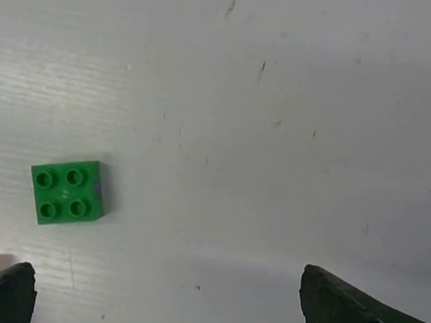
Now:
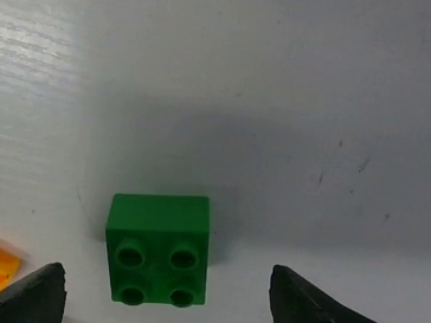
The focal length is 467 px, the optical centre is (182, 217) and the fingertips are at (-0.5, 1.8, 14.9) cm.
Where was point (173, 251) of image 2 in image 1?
[68, 171]
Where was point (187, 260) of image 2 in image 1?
[75, 177]
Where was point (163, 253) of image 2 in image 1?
[63, 174]
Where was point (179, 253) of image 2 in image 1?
[71, 172]
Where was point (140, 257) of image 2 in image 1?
[49, 178]
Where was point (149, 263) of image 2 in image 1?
[56, 183]
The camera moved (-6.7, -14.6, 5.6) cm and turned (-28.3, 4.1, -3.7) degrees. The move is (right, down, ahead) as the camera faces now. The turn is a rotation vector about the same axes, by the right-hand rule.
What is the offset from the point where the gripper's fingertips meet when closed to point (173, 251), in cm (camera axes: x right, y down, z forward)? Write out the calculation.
Match in image 1: (68, 171)
Lens distortion: small
With the camera's turn undone = (68, 171) rotated by (28.3, -4.1, 3.7) degrees = (16, -113)
Disparity in y = -113 - 251 = -364 px
Pixels from centre = -113 - 217 = -330 px
Depth = (focal length × move down - pixels from centre × move ahead) / disparity = (467 × (-14.6) - (-330) × 5.6) / (-364) = (-6818.2 - (-1848)) / (-364) = -4970.2 / (-364) = 13.7 cm
Right of the camera = (x - centre x) × depth / focal length = (173 - 182) × 13.7 / 467 = -0.3 cm
Down from the camera = (y - centre y) × depth / focal length = (251 - 217) × 13.7 / 467 = 1.0 cm
From the fingertips = (right, down, depth) - fingertips = (-0.3, 1.0, 13.7) - (-0.5, 1.8, 14.9) = (0.2, -0.8, -1.2) cm
If I closed now, would that point be between the fingertips? maybe
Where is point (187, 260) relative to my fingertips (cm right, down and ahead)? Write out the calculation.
Match in image 1: (75, 177)
Lens distortion: small
With the camera's turn undone = (75, 177) rotated by (28.3, -4.1, 3.7) degrees = (26, -103)
Disparity in y = -103 - 260 = -363 px
Pixels from centre = -103 - 217 = -320 px
Depth = (focal length × move down - pixels from centre × move ahead) / disparity = (467 × (-14.6) - (-320) × 5.6) / (-363) = (-6818.2 - (-1792)) / (-363) = -5026.2 / (-363) = 13.8 cm
Right of the camera = (x - centre x) × depth / focal length = (187 - 182) × 13.8 / 467 = 0.1 cm
Down from the camera = (y - centre y) × depth / focal length = (260 - 217) × 13.8 / 467 = 1.3 cm
From the fingertips = (right, down, depth) - fingertips = (0.1, 1.3, 13.8) - (-0.5, 1.8, 14.9) = (0.6, -0.5, -1.1) cm
If I closed now, would that point be between the fingertips? maybe
